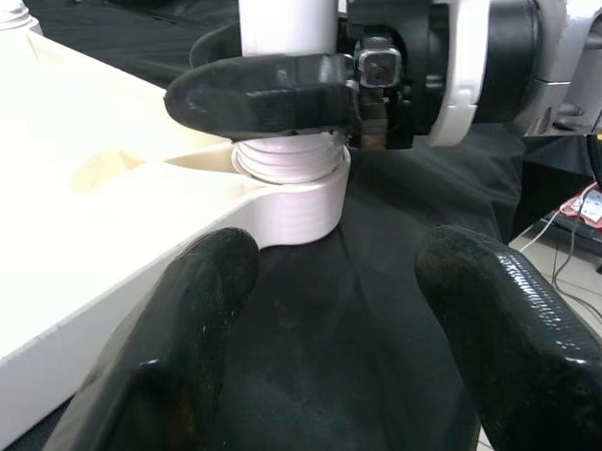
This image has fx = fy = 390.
How distant is the spot at (245, 172) from the spot at (417, 57) (m)? Just the number.
0.081
Is the spot at (417, 57) in front of the spot at (245, 172), as seen from the camera? Return a boolean.
True
Work out how far the spot at (328, 330) is from the camera's viewpoint. (in m) Just the number.
0.151
Is distance camera to the spot at (210, 281) smaller than 0.031 m? Return a boolean.
False
Kindly provide the distance between the spot at (574, 60) and the spot at (210, 281). (in m) Just the number.
0.131
At what distance from the camera does the spot at (311, 165) appear (m)? Just the number.
0.160
Tell me the distance between the camera and the spot at (419, 50). (in m) Just the number.
0.120
